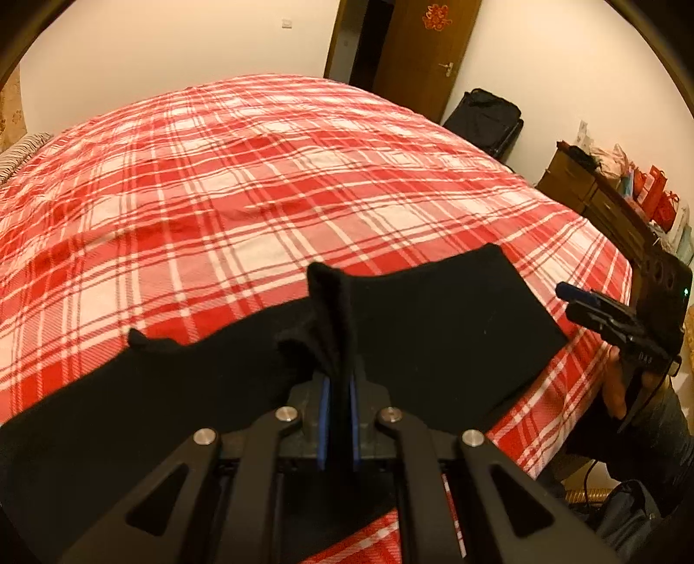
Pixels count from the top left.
### which of the spot at (427, 329) and the spot at (479, 93) does the camera see from farther away
Answer in JSON.
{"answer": "spot at (479, 93)"}

### Where along the depth axis is the dark suitcase, counting from the camera, in cm? Answer in JSON.
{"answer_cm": 158.8}

